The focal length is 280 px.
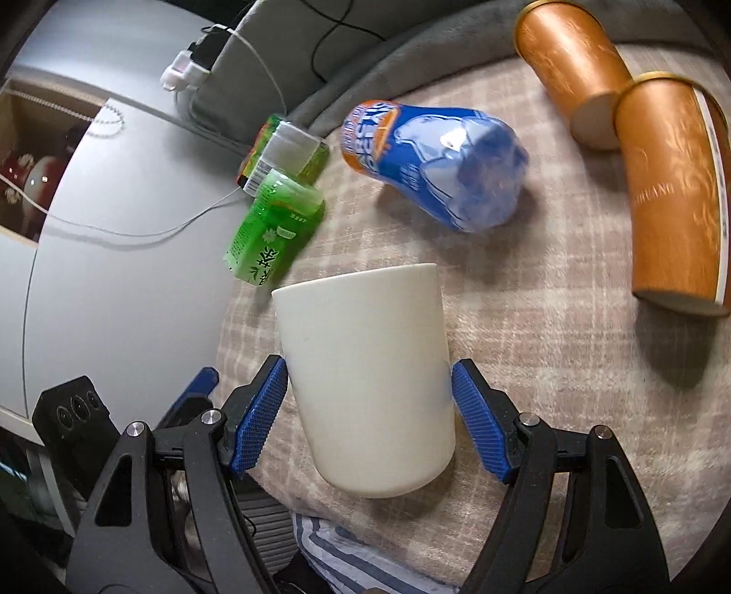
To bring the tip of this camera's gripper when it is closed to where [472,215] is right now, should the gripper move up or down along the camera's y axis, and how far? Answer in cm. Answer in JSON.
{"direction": "up", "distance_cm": 7.2}

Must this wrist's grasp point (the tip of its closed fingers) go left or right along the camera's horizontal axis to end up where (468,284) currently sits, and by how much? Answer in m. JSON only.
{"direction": "right", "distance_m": 0.057}

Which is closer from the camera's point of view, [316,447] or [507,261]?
[316,447]

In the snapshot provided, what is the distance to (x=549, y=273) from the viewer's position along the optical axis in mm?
123

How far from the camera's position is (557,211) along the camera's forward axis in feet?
0.414

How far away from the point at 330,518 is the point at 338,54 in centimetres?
46.1

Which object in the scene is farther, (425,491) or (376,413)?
(425,491)

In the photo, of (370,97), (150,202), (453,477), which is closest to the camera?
(453,477)

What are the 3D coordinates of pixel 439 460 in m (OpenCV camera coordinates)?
(0.030, 0.073, 0.101)

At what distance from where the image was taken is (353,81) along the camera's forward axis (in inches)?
10.25

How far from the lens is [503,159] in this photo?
112 mm

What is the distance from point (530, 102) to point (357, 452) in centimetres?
24.0

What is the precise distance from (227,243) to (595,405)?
22.31 inches

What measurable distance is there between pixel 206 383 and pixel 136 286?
0.313m

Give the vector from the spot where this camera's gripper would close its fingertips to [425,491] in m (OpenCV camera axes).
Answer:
(0.032, 0.082, 0.002)

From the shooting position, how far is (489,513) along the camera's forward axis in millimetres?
102

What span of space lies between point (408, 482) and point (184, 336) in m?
0.473

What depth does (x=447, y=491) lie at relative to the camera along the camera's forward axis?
12.2 centimetres

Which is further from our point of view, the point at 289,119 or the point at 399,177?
the point at 289,119

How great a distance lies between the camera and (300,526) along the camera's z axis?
202 millimetres

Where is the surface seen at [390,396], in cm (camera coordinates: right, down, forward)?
(0.8, 3.7, 9.2)

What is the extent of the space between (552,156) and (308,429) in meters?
0.198

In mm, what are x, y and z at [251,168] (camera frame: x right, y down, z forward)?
(-134, -139, 286)

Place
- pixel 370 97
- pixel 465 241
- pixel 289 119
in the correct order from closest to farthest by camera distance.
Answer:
pixel 465 241, pixel 370 97, pixel 289 119

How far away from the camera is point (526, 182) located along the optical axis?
0.142m

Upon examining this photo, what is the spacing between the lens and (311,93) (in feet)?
1.049

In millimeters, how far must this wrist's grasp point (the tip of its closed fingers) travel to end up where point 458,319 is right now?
59
